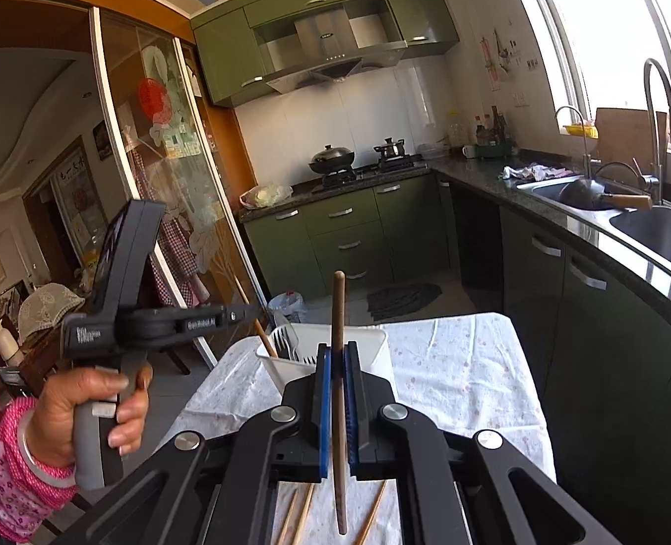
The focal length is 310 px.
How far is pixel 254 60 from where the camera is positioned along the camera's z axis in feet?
5.427

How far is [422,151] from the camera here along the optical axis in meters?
2.128

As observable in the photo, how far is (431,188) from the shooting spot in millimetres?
1795

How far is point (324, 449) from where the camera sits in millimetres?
69

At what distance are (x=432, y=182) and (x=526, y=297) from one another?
1.107m

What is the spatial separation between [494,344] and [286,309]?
1.609 metres

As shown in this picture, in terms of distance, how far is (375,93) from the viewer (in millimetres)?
2050

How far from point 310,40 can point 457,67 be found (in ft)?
3.530

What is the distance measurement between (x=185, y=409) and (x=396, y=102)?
235.3cm

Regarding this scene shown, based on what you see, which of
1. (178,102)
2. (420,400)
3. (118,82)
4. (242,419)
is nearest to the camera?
(420,400)

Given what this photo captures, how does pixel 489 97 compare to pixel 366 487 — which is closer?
pixel 366 487

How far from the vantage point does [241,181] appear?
84.07 inches

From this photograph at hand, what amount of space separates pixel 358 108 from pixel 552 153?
4.782 ft

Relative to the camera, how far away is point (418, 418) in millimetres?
77

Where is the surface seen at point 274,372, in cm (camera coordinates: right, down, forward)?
(-6.9, 11.3, 32.8)

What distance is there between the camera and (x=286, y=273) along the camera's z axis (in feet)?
6.889

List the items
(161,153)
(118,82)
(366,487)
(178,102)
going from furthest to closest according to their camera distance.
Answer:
(178,102)
(161,153)
(118,82)
(366,487)

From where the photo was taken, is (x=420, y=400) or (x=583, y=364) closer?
(x=420, y=400)

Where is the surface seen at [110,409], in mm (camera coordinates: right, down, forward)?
(-157, 94, 154)

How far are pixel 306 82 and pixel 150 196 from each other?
1.450 m

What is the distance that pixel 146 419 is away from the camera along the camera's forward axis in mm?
1468

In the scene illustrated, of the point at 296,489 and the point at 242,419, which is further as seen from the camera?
the point at 242,419

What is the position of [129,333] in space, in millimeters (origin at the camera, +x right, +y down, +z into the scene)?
(-123, 36, 150)
